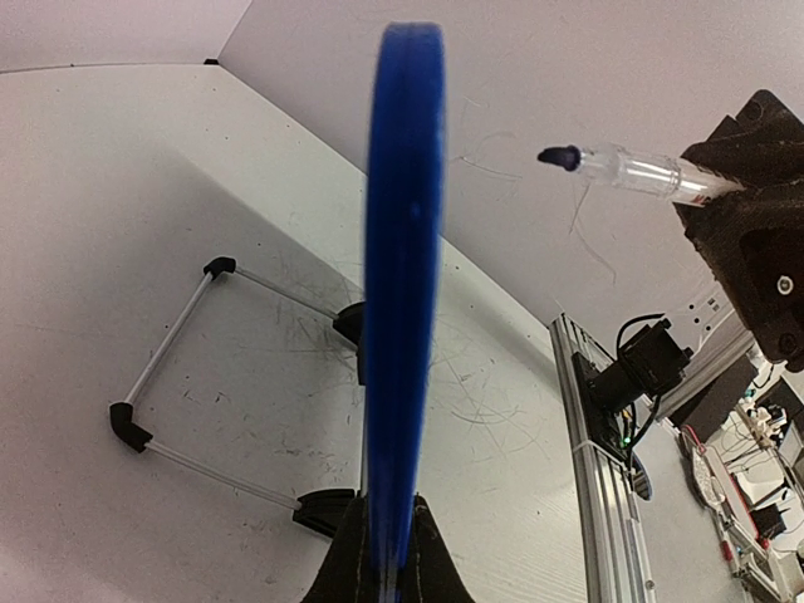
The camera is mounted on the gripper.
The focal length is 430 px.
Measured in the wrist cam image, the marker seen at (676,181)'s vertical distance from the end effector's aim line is 7.8 cm up.
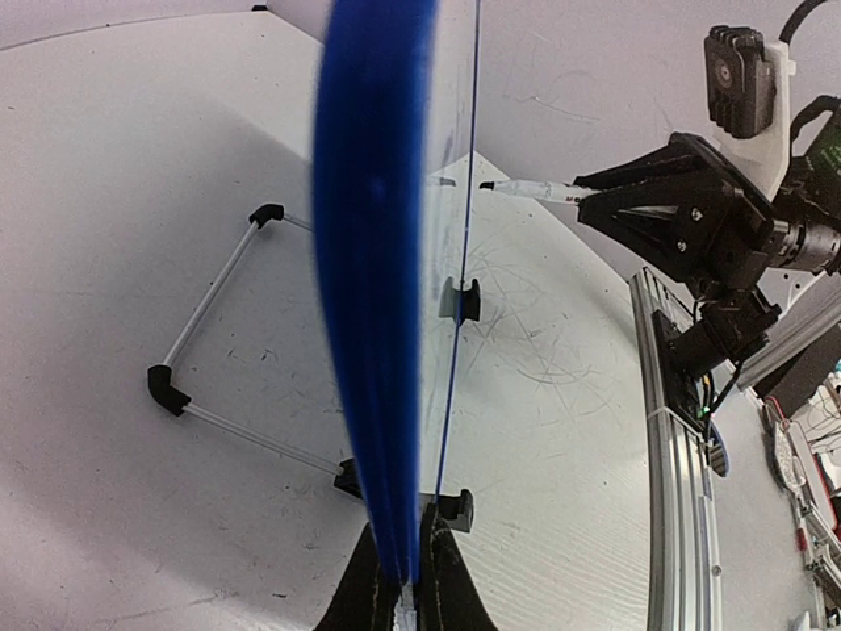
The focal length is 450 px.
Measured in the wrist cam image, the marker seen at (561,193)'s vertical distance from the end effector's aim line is 4.8 cm up.
